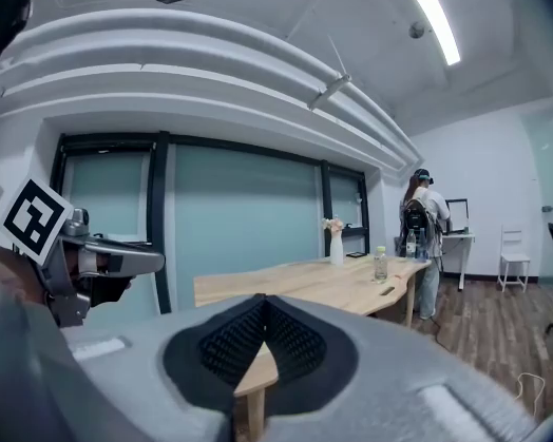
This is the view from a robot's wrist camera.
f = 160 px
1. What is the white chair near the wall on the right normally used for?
Sitting on
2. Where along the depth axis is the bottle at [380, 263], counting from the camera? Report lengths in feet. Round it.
That's 2 feet.
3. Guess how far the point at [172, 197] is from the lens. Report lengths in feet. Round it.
4 feet, roughly.
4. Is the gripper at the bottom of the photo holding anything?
No, the gripper doesn't appear to be holding anything.
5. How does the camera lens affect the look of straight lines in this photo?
They look curved, like a fisheye view
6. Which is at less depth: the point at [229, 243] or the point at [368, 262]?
Should be the point at [368, 262].
